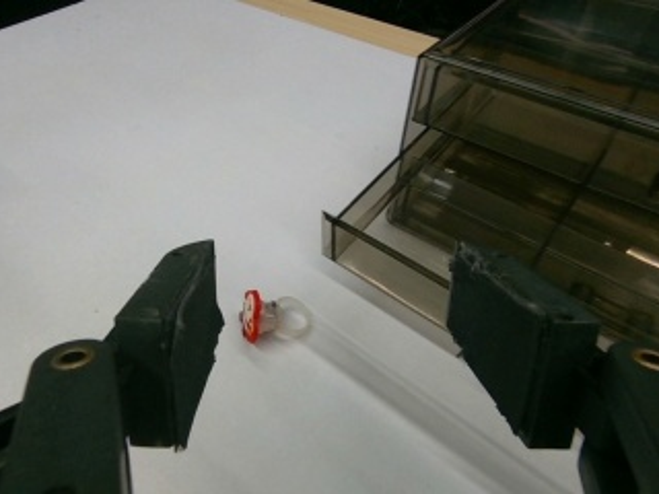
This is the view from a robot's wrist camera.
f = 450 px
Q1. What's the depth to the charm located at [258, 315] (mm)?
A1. About 200 mm

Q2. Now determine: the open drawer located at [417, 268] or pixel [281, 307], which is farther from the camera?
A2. Pixel [281, 307]

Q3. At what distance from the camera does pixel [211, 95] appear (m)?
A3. About 0.362 m

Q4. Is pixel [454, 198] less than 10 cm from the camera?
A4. No

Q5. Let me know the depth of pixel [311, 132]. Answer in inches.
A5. About 13.1 in

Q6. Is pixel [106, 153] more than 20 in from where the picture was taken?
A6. No

